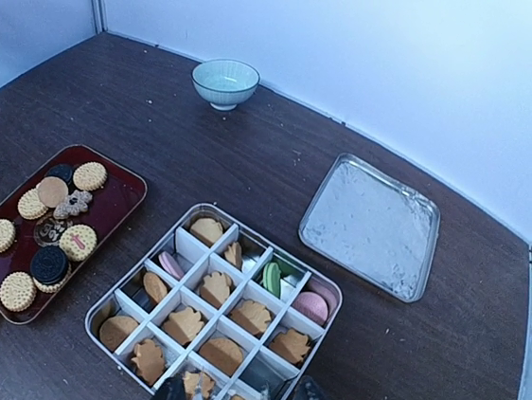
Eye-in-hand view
Question: If I poke the lid on its left side, will it slide toward the centre of the photo?
A) no
B) yes
Answer: A) no

Question: The lid lands on which side, left or right, if the image is flipped top-to-bottom?
A) left
B) right
Answer: B) right

